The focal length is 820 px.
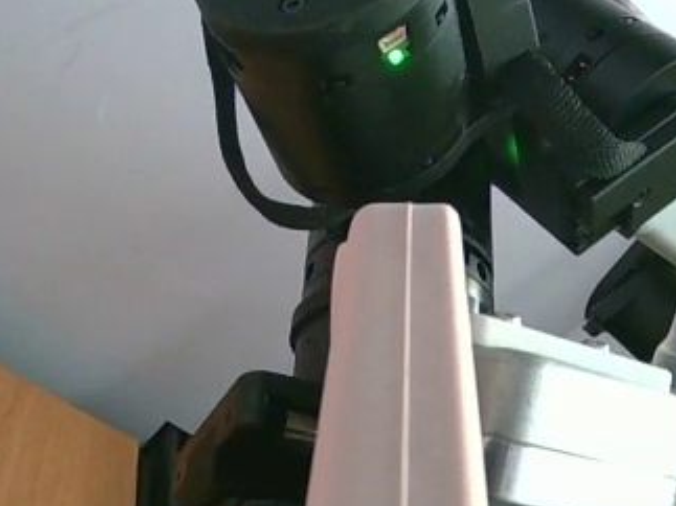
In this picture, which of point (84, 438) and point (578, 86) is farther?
point (84, 438)

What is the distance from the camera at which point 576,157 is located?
0.745 feet

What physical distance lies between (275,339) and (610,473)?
62.2 cm

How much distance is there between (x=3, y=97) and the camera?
0.628 m

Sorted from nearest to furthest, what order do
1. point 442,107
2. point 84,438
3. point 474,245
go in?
point 442,107, point 474,245, point 84,438

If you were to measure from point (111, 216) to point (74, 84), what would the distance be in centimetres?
10.5

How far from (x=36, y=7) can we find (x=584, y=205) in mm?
500

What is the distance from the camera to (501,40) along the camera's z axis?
0.212 metres

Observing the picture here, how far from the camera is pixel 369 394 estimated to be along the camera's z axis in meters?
0.077

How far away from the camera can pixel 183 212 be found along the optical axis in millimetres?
683

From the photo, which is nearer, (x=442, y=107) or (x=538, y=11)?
(x=442, y=107)

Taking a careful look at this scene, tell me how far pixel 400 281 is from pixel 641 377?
60 millimetres

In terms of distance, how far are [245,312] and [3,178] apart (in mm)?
220

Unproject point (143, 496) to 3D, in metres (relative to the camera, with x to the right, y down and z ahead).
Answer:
(-0.153, 0.192, 0.638)

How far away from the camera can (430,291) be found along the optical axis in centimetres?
8.9

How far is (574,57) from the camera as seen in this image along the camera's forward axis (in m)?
0.250

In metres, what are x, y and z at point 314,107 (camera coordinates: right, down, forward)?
(-0.005, -0.032, 0.185)

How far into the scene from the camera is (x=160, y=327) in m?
0.715

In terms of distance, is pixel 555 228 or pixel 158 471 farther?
pixel 158 471

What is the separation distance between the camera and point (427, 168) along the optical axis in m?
0.208

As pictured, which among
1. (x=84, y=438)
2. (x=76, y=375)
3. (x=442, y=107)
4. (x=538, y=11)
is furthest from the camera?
(x=76, y=375)

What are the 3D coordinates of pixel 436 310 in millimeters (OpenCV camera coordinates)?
(10, 6, 87)

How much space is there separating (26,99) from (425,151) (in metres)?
0.503
